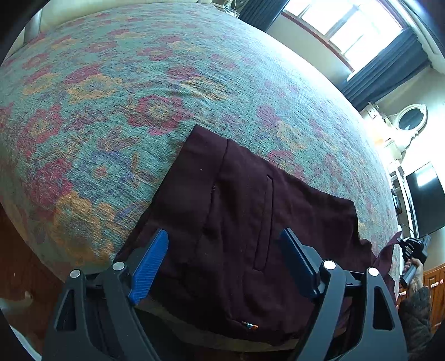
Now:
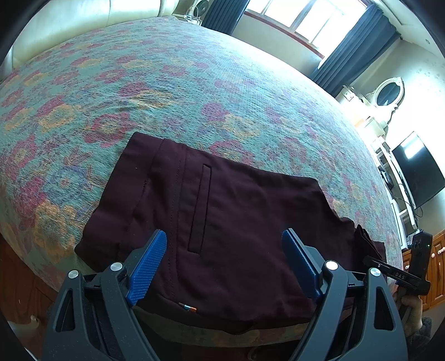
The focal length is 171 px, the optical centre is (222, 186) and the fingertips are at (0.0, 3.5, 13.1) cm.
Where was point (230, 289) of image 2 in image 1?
[285, 305]
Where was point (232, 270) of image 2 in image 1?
[287, 287]
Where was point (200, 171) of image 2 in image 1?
[264, 182]
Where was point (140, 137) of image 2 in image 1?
[203, 132]
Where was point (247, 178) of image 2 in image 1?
[300, 194]
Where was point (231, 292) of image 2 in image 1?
[286, 308]
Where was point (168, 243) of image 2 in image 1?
[236, 261]
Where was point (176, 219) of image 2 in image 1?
[246, 235]
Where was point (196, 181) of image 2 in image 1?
[262, 193]
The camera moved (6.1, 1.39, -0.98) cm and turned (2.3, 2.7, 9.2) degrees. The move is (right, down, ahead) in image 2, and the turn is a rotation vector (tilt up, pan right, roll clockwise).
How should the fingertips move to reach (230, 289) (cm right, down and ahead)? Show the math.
In image 1: (285, 305)
Lens distortion: too large to triangulate
Estimated depth ≈ 12.8 cm
Right of the camera ≈ 0.6 cm
Down from the camera ≈ 8.9 cm
From the fingertips = (right, down, depth) - fingertips = (0.6, 8.9, 12.8) - (0.0, 3.5, 13.1) = (0.6, 5.4, -0.3) cm
Between the fingers? no
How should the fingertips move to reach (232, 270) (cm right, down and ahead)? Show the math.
In image 1: (287, 287)
Lens distortion: too large to triangulate
Estimated depth ≈ 14.1 cm
Right of the camera ≈ 0.9 cm
Down from the camera ≈ 7.6 cm
From the fingertips = (right, down, depth) - fingertips = (0.9, 7.6, 14.1) - (0.0, 3.5, 13.1) = (0.9, 4.1, 1.0) cm
Between the fingers? no
